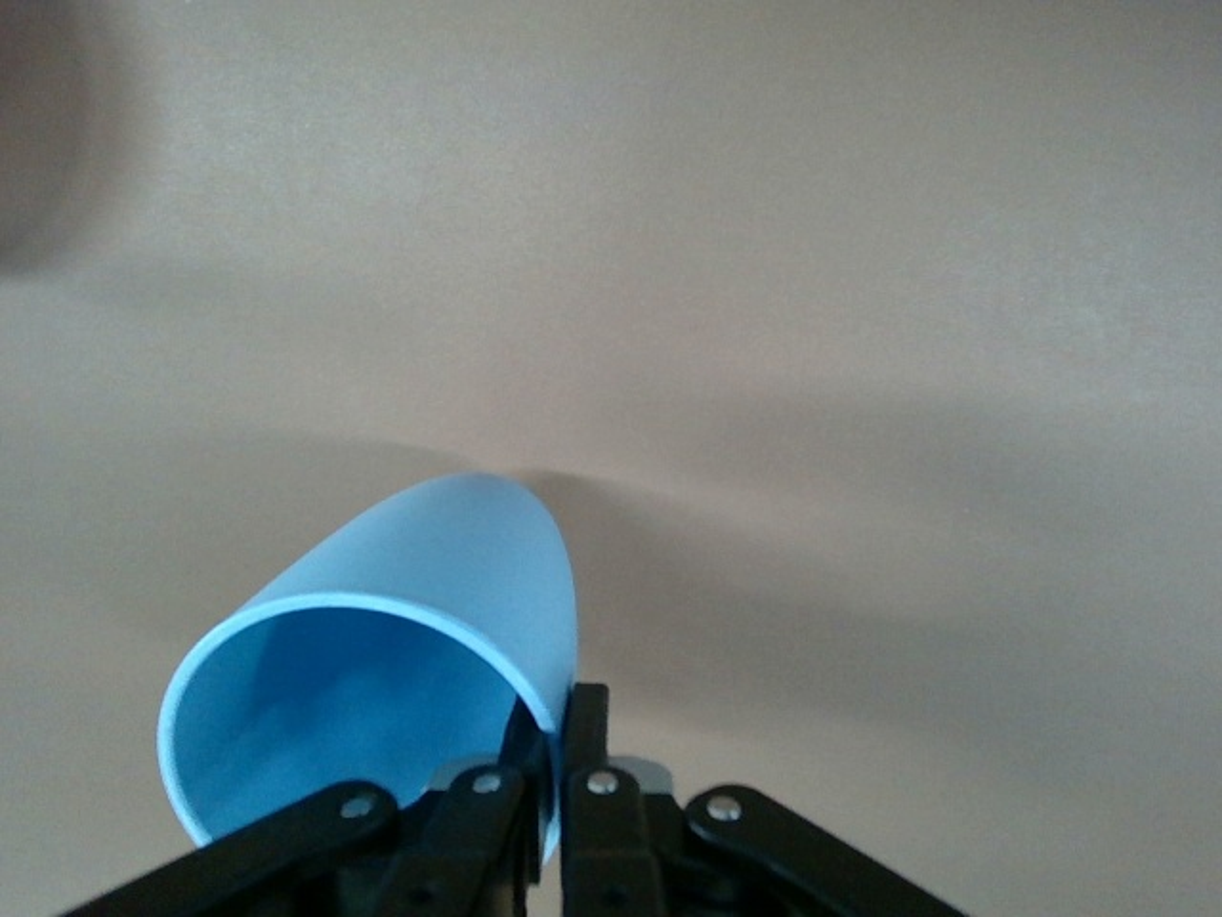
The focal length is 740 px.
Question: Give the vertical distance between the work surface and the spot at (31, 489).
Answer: 0 mm

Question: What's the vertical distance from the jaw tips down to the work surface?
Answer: 114 mm

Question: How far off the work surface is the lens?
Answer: 259 mm

